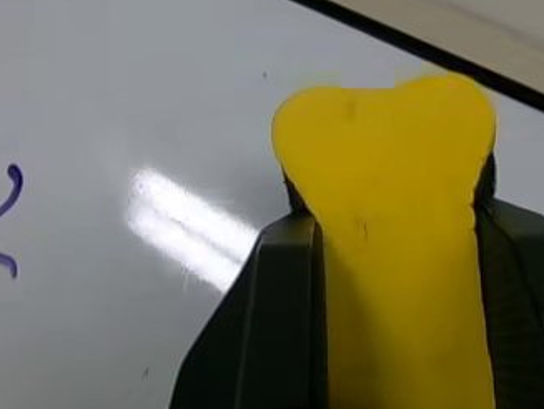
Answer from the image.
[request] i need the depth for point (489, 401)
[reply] approx. 8.7 cm
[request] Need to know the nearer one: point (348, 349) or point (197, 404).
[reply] point (197, 404)
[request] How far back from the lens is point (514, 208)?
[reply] approx. 9.6 cm
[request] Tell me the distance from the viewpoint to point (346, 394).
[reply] approx. 9.0 cm
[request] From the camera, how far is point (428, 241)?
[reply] approx. 9.5 cm
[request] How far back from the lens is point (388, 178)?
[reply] approx. 10.0 cm
